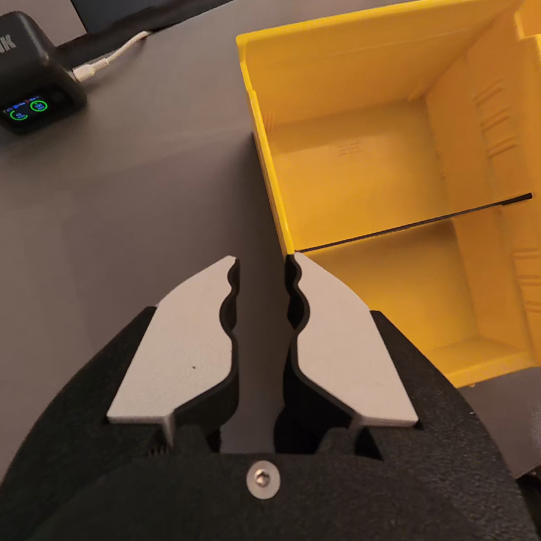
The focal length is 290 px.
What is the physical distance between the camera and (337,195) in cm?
29.7

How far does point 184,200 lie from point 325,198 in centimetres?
14.1

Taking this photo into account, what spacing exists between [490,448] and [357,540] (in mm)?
36

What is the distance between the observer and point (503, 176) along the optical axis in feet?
0.82

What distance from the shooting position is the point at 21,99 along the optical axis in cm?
23.3

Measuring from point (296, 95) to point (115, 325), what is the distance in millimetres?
267

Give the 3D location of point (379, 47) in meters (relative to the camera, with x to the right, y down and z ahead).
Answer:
(0.082, -0.168, 0.224)

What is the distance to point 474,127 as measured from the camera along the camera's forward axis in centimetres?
26.4

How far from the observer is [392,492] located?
0.05 metres

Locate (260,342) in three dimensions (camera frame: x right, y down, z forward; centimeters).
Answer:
(-1.1, 7.2, 28.6)

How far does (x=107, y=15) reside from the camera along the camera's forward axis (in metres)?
0.28

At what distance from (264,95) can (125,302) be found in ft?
0.73

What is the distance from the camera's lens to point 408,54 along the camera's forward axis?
239 mm

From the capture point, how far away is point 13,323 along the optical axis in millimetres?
263

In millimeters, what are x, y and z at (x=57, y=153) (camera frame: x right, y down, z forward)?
(-201, -109, 272)

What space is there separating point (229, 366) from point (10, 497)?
0.148 feet

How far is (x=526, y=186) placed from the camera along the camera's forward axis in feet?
0.78

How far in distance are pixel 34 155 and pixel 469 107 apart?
0.40 meters
